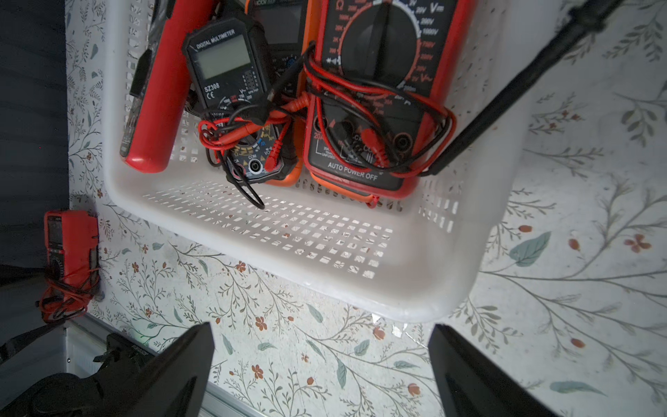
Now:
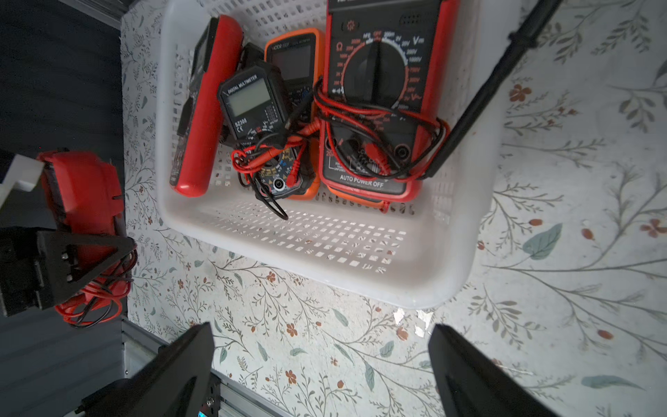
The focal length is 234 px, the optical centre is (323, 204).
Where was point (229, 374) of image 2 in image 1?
hidden
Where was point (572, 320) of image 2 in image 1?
[549, 327]
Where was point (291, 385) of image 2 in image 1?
[258, 380]
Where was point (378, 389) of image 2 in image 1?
[350, 386]
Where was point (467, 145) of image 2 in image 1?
[484, 142]
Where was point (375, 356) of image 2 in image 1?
[349, 354]
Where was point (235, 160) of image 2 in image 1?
[202, 132]
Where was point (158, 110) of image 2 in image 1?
[107, 61]
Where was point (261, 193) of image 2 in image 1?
[234, 175]
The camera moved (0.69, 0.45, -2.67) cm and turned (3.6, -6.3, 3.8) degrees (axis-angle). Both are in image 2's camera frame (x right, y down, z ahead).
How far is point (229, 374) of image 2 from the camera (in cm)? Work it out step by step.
Match in image 1: hidden, so can't triangulate
Depth ~ 40.5 cm
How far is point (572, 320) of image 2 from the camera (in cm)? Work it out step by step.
Match in image 1: (549, 327)
Lens distortion: small, but non-square pixels can throw off triangulation
Depth ~ 18.9 cm
